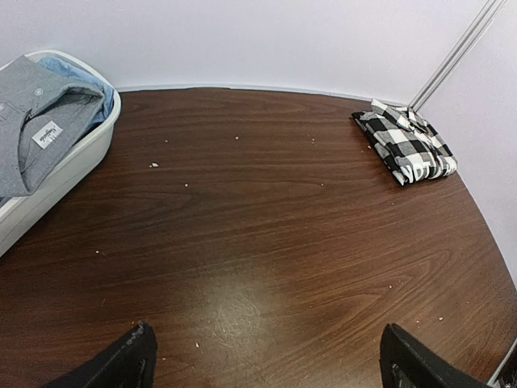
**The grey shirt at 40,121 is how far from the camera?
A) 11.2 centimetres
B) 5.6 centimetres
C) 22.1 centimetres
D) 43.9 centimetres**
C

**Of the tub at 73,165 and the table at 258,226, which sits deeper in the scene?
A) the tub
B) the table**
B

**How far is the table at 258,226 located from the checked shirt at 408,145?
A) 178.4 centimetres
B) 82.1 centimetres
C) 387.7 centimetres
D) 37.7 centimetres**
D

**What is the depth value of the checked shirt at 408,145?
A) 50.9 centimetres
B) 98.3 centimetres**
A

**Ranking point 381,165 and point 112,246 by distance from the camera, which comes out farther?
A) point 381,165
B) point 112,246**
A

